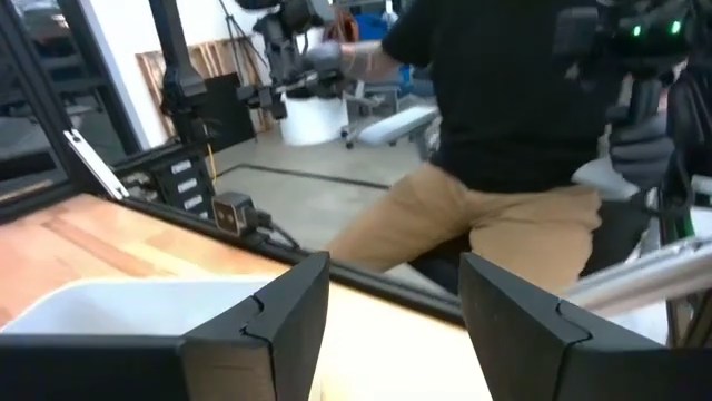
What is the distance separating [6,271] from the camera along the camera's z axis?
0.46 m

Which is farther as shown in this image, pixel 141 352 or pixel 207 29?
pixel 207 29

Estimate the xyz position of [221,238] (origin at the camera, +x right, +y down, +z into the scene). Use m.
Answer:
(-0.178, 0.045, 0.466)

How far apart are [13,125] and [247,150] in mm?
3011

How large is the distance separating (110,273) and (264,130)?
4.14 m

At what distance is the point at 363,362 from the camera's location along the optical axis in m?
0.27

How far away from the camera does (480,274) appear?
0.291 feet

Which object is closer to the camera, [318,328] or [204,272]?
[318,328]

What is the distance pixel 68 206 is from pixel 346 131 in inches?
126.97

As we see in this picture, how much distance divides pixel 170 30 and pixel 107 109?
11.027ft

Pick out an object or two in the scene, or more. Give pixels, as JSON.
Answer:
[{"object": "person", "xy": [501, 124]}]

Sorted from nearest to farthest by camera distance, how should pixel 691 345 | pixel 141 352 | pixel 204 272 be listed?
pixel 141 352
pixel 691 345
pixel 204 272

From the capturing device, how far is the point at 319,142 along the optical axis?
3807mm

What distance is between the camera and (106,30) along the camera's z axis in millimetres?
3074

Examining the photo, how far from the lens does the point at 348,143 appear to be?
11.931 feet

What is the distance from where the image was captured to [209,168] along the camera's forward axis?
0.90 m

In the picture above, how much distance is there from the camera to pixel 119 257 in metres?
0.45

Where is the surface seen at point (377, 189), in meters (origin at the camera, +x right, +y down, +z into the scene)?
(0.135, -0.103, 2.687)
